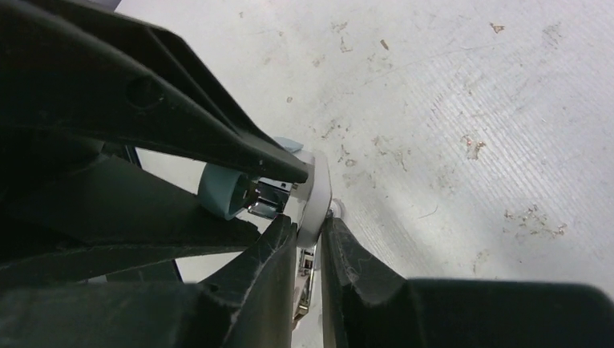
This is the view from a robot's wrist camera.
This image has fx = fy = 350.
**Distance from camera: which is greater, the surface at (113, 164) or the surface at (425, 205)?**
The surface at (425, 205)

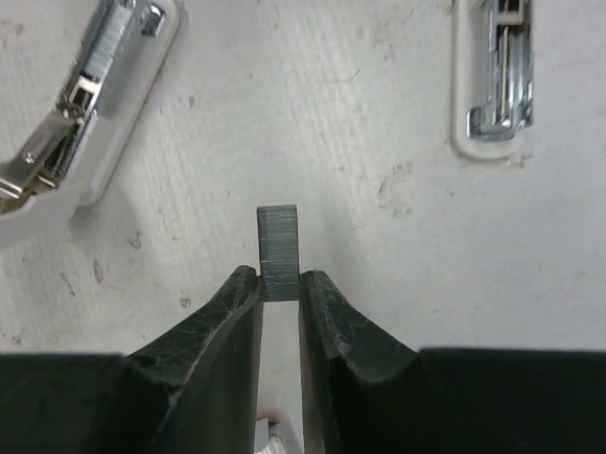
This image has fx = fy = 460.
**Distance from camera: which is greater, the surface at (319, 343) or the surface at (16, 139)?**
The surface at (16, 139)

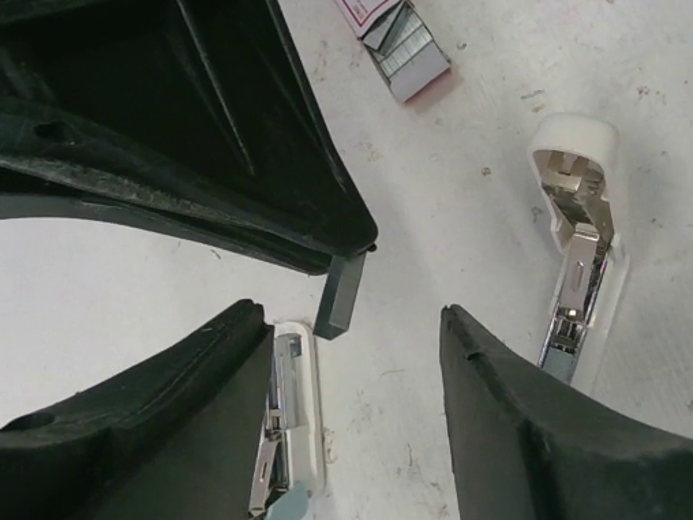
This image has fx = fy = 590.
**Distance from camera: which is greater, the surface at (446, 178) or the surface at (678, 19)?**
The surface at (446, 178)

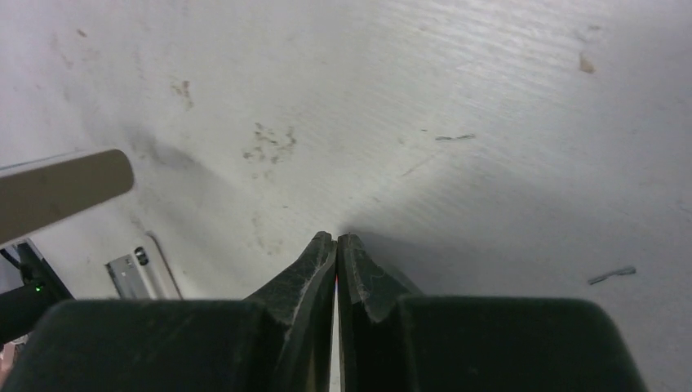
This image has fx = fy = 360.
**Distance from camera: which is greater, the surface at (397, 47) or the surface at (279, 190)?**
The surface at (279, 190)

